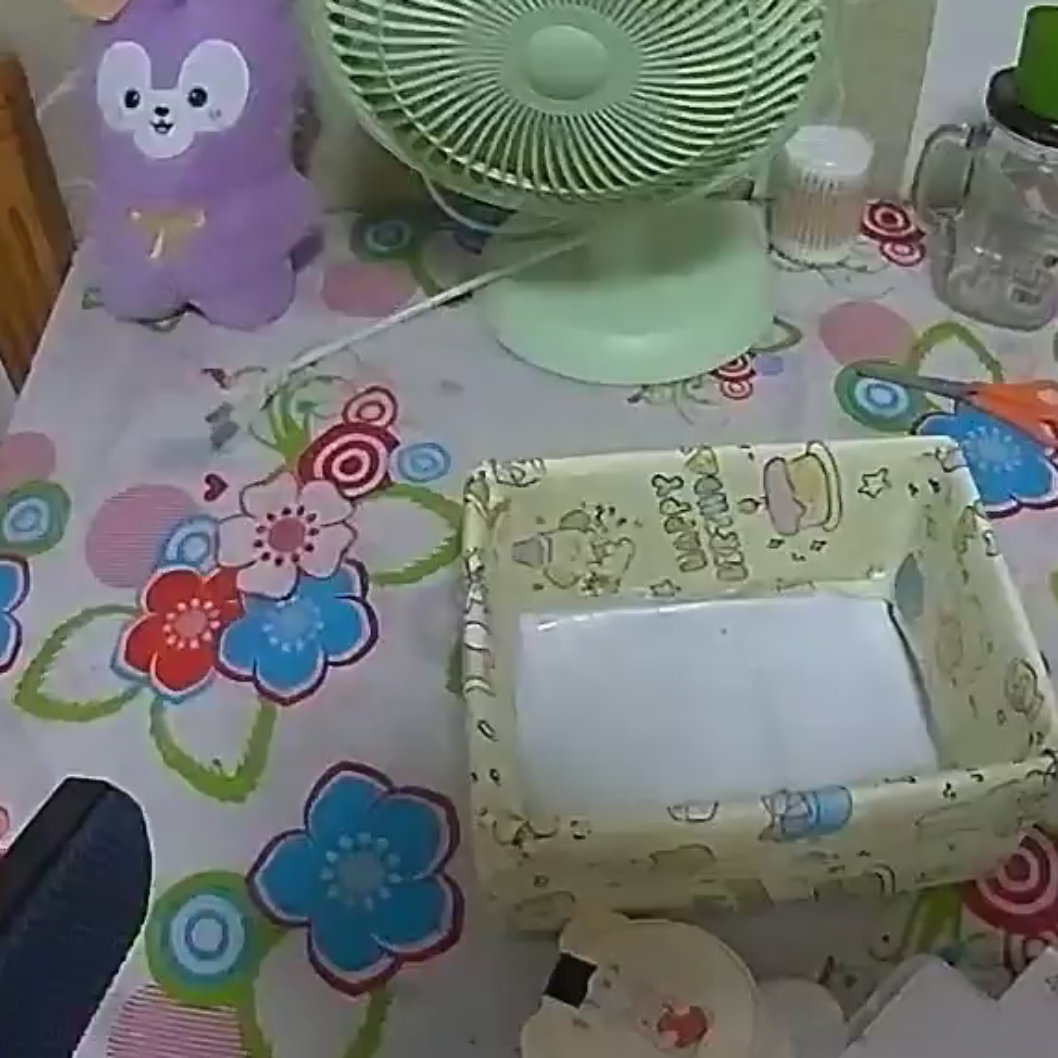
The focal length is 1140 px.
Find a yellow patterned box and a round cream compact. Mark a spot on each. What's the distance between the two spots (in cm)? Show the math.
Yellow patterned box: pixel (751, 836), depth ≈ 34.0 cm
Round cream compact: pixel (640, 1021), depth ≈ 35.1 cm
Offset in the image plane ≈ 7.9 cm
Depth offset = 35.1 − 34.0 = 1.1 cm
Straight-line distance = √(offset in the image plane² + depth offset²) = √(7.9² + 1.1²) = 8.0 cm
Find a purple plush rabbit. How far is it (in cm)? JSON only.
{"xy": [193, 134], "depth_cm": 56.2}
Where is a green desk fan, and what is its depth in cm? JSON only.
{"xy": [580, 37], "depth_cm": 41.4}
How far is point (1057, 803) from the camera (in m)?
0.441
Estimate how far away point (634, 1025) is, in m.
0.350
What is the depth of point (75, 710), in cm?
45.9
